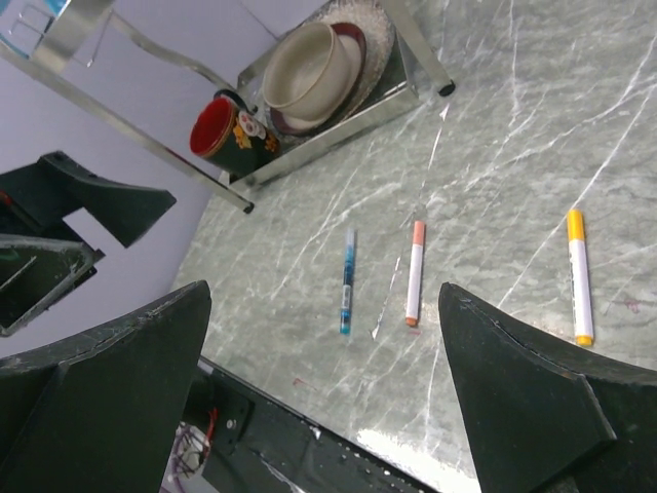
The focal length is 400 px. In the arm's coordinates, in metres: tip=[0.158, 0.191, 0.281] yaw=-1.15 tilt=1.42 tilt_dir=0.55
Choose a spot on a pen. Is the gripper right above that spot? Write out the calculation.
Pen: at (350, 252)
Spot straight below the gripper: (535, 390)
Gap right in the picture ≈ -0.191 m
Gap up in the picture ≈ 0.191 m
Picture right, in the arm's axes = (cos(yaw), sin(yaw)) = (cos(-1.15), sin(-1.15)) = (0.408, -0.913)
Picture up, in the arm's axes = (-sin(yaw), cos(yaw)) = (0.913, 0.408)
Move = gap right × picture right + gap up × picture up = -0.191 × (0.408, -0.913) + 0.191 × (0.913, 0.408) = (0.096, 0.252) m
New position = tip + move = (0.158, 0.191) + (0.096, 0.252) = (0.254, 0.443) m
Distance to move = √(0.096² + 0.252²) = 0.270 m
Lined up (within 0.02 m)? 0.270 ≥ 0.02, so no
